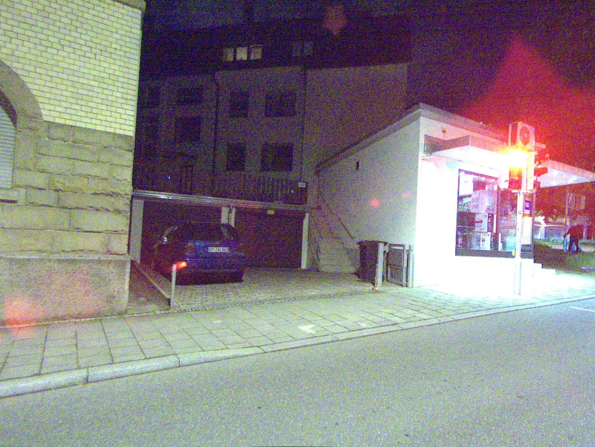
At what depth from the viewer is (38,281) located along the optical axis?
4.97 m

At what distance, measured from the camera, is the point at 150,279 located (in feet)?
26.1

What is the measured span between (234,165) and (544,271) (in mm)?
14179

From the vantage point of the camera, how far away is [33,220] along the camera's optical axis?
5.00 meters

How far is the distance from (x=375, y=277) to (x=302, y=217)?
594 centimetres

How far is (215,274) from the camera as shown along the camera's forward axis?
9.54 meters

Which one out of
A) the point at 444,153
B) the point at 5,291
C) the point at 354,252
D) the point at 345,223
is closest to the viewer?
the point at 5,291

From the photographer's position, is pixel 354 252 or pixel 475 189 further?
pixel 354 252

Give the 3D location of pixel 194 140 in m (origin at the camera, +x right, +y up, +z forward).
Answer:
(-5.37, 4.17, 19.18)

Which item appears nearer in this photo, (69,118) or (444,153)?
(69,118)

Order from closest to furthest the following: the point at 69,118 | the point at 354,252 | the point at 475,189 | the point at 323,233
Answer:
the point at 69,118, the point at 475,189, the point at 354,252, the point at 323,233

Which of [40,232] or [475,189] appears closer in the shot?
[40,232]

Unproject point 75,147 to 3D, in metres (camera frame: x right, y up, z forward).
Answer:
(-3.19, 1.05, 5.24)

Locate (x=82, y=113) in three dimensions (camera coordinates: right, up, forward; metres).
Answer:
(-3.14, 1.53, 5.32)

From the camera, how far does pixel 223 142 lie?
19259 mm

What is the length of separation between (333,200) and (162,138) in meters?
10.7

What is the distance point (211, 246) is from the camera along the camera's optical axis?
812 cm

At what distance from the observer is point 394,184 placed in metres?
9.93

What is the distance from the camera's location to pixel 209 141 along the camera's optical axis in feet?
62.5

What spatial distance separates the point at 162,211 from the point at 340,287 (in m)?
6.90

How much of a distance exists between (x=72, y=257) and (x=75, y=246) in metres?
0.16

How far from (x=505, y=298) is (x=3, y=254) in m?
8.76

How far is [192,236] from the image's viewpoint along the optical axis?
7.96 meters
